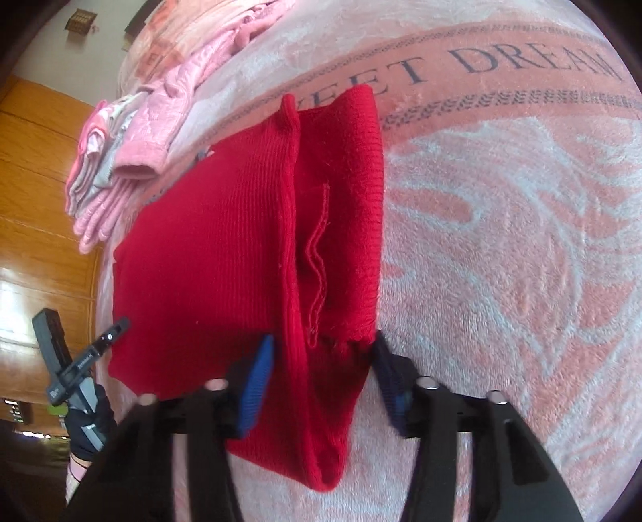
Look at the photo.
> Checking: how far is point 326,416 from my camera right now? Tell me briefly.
Along the camera's viewing axis, point 326,416 is 11.3 centimetres out.
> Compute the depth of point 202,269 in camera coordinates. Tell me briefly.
The scene depth at point 202,269 is 16.1 centimetres.
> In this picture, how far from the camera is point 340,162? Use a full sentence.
Relative to the camera, point 340,162 sits at a depth of 12.0 centimetres.
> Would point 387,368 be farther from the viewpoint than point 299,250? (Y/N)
N
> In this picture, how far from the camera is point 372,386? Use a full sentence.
In this image, the depth of point 372,386 is roughly 10.9 centimetres.
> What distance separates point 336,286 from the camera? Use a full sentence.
From where the picture was taken, point 336,286 is about 11.6 centimetres away.
